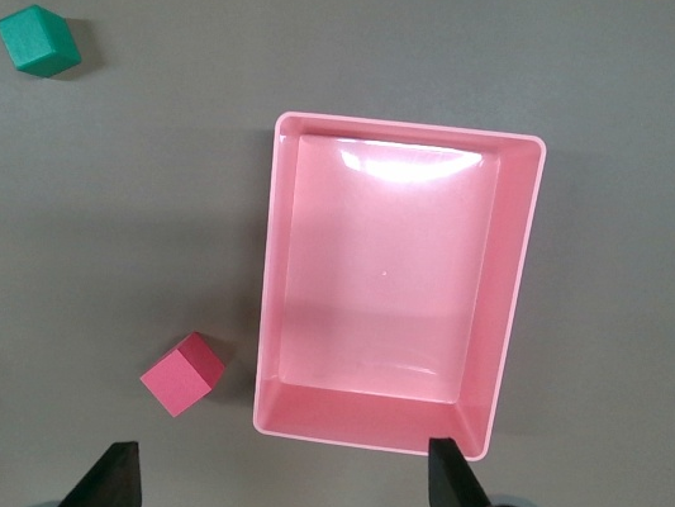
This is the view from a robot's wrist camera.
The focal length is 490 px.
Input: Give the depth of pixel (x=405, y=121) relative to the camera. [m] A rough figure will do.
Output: 0.53 m
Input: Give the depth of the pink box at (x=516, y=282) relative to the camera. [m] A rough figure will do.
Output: 0.46 m
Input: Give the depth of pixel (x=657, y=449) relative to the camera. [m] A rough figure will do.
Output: 0.59 m
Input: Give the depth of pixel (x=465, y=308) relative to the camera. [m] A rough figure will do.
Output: 0.56 m
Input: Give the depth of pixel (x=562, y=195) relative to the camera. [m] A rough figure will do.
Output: 0.54 m
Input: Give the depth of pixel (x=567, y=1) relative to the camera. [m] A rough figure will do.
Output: 0.51 m
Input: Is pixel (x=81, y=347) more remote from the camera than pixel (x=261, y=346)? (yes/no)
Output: yes
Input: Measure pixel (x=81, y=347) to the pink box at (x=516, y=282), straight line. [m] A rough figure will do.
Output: 0.52 m
